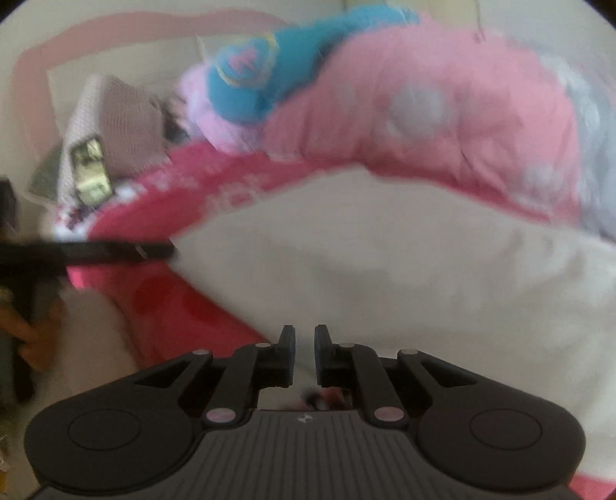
The distance from the camera to the surface at 178,65 is 83.3 cm.
The Euclidean distance from the surface at 178,65 to the surface at 479,283 measures 117.6 cm.
Weighing the surface at 238,283 against the surface at 262,60 for camera distance, the nearer is the surface at 238,283.
